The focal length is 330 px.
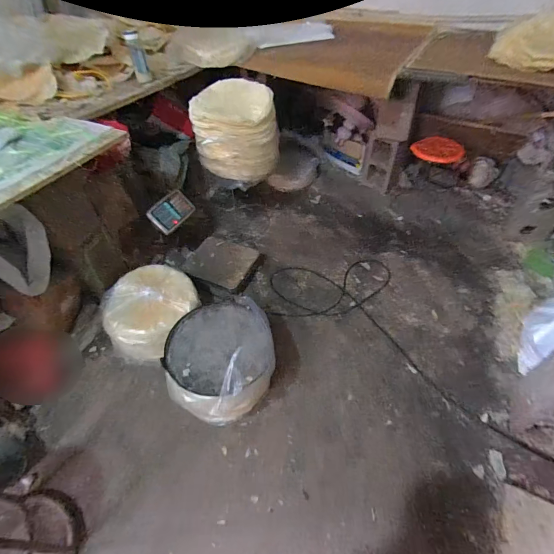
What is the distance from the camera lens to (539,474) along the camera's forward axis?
3.763 ft

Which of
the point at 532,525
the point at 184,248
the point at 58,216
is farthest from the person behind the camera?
the point at 184,248

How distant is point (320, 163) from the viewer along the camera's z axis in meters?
2.43

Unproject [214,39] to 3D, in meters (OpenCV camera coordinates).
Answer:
(-0.330, -1.249, 1.748)

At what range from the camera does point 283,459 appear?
3.929 feet

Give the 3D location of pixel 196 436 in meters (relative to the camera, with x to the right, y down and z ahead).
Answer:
(-0.304, 0.601, 1.251)

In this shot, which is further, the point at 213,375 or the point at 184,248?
the point at 184,248

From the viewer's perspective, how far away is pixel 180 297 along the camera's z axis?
1.43 m

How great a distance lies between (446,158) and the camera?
187.4cm

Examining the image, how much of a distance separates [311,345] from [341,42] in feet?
5.58

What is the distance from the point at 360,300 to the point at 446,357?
1.481ft

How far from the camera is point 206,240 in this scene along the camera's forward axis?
1.84 m

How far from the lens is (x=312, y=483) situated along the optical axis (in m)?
1.15

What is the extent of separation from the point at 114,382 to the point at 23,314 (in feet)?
1.46

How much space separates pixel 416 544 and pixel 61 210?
170.0cm

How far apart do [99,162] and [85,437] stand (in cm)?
115.4

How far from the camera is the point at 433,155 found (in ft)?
6.10

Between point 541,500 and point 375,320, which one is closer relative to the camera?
point 541,500

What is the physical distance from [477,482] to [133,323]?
1366mm

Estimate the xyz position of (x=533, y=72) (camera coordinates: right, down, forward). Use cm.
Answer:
(108.9, -86.9, 141.2)

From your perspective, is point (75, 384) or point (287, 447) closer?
point (287, 447)

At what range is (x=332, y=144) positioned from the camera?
2.33 metres

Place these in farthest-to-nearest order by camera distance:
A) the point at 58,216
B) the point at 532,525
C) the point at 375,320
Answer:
the point at 375,320
the point at 58,216
the point at 532,525
